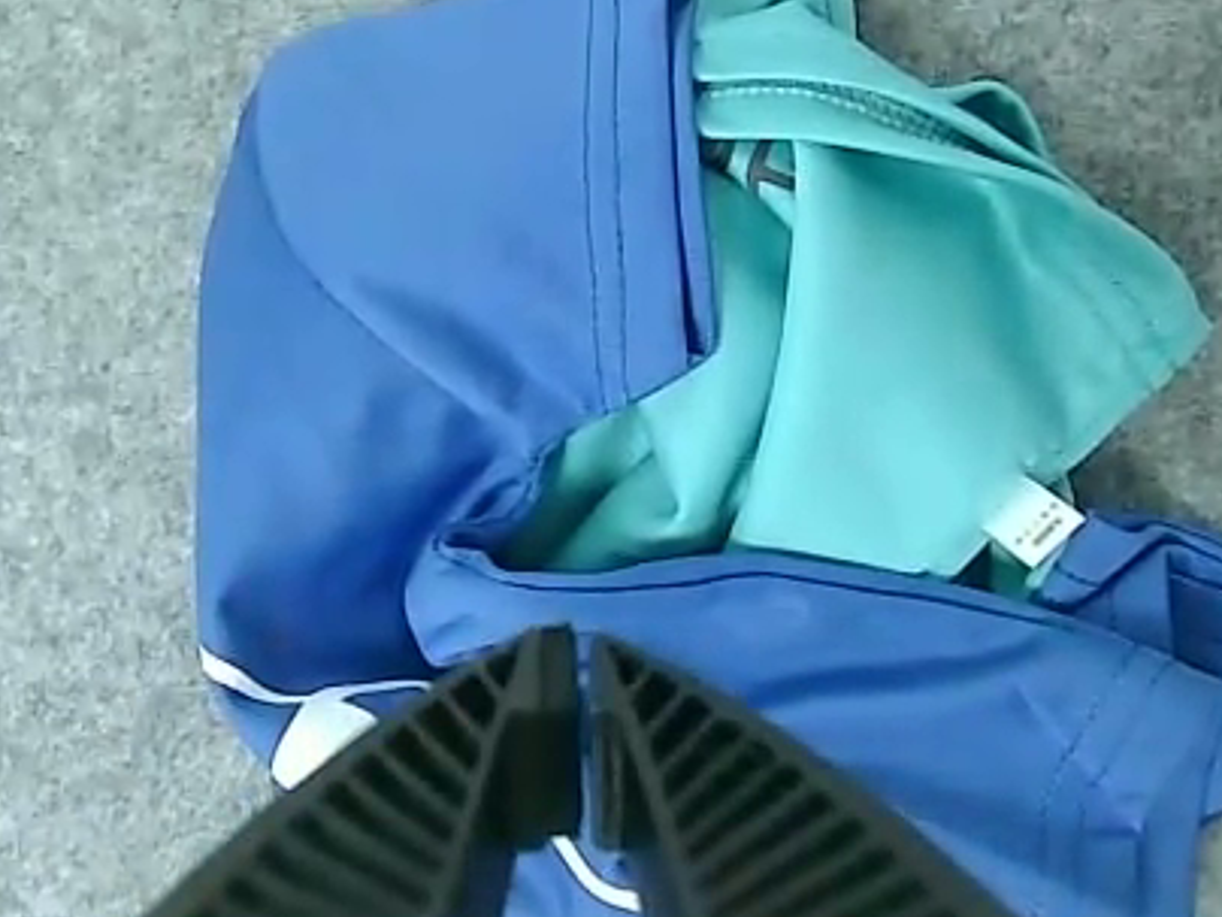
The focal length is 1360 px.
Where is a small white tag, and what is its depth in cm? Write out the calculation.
Position in the image: (1026, 525)
Edges: (1010, 553), (1055, 496)
Span in the image = sqrt((1055 - 1010)^2 + (553 - 496)^2) = 73 px
Actual span: about 1.4 cm
Distance = focal length * actual span / span in the image = 1360 * 1.4 / 73 = 26.1 cm
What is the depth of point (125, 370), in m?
0.351
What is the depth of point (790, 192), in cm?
25.5
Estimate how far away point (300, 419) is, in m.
0.267
